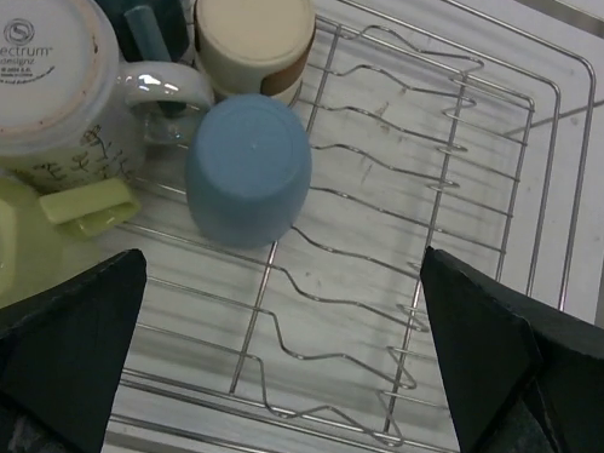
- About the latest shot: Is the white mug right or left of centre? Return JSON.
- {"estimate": "left"}
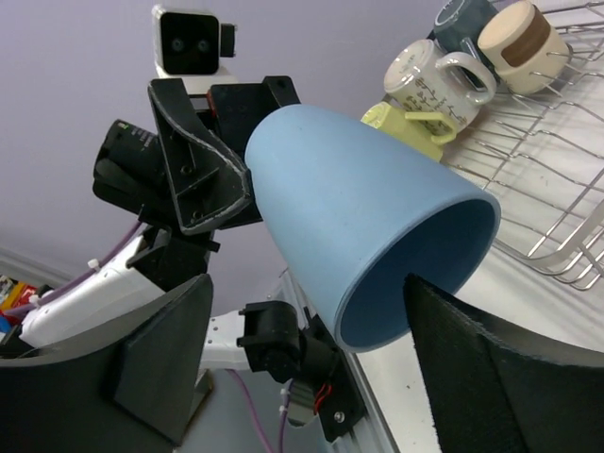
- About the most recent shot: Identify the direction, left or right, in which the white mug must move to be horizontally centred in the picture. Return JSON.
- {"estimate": "left"}
